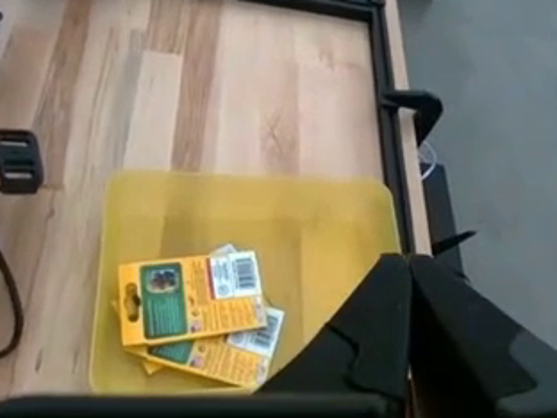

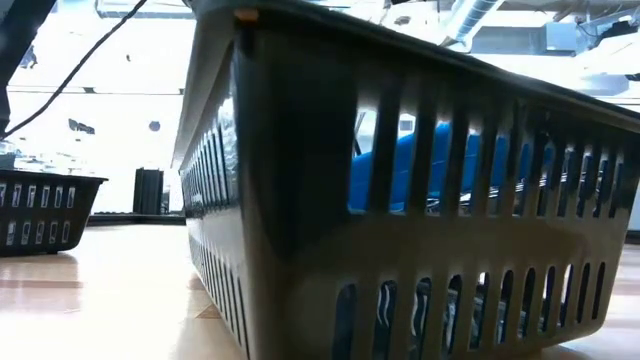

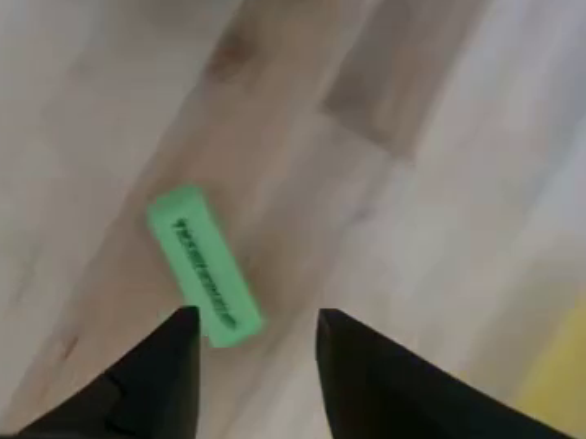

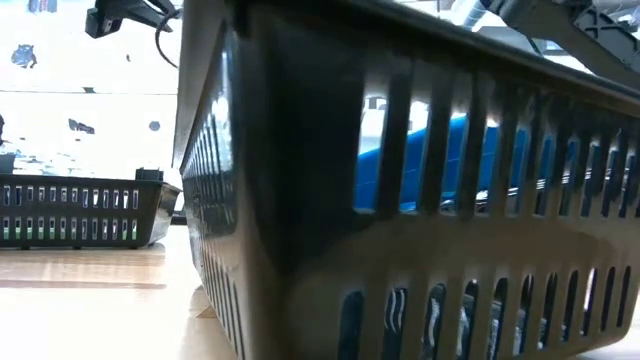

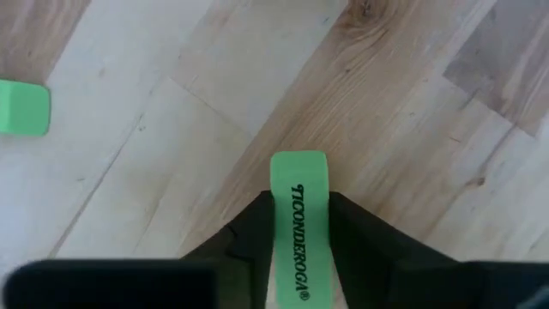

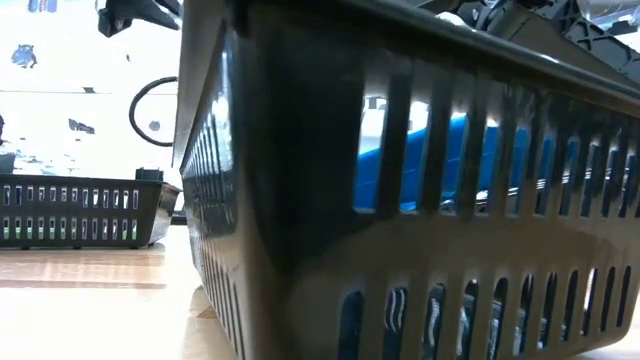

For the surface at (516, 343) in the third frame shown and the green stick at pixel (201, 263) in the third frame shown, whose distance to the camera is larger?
The surface at (516, 343) in the third frame shown
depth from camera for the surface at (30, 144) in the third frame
0.18 m
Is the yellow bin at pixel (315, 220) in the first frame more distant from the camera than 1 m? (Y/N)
N
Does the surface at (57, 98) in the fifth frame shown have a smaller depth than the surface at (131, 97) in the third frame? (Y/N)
Y
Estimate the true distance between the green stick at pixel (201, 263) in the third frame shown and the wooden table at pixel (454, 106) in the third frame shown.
0.11 m
